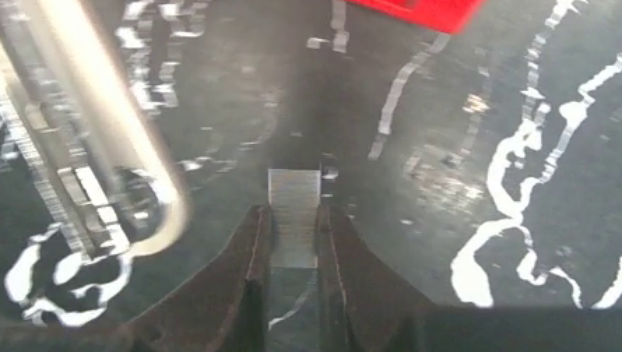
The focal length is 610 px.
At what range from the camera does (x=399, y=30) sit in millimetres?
193

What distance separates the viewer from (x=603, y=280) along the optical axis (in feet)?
0.721

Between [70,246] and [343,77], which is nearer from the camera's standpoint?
[343,77]

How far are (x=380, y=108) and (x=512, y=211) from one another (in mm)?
59

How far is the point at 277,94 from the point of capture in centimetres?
20.3

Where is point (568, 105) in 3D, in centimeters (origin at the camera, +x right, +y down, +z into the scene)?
(8.5, -2.3, 19.8)

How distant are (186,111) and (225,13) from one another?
3.7 centimetres

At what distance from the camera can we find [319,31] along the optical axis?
0.194 meters

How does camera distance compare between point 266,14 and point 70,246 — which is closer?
point 266,14

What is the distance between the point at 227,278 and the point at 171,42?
12.0 centimetres

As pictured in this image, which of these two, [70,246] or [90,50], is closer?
[90,50]

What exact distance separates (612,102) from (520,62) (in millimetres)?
34

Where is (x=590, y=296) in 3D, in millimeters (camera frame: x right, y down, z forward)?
(101, 43, 223)

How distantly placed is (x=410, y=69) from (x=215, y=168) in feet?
0.247

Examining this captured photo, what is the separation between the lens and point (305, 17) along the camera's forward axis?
19.3 cm

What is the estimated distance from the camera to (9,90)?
17.9 cm

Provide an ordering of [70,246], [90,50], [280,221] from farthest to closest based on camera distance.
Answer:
[70,246] > [90,50] > [280,221]

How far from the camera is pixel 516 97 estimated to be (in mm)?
198

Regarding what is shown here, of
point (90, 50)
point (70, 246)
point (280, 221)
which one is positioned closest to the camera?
point (280, 221)

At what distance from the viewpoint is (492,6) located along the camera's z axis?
188 mm

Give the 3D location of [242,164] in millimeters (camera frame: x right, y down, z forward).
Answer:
(-24, -4, 213)

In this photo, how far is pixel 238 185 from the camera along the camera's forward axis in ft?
0.707

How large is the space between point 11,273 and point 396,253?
0.146 metres
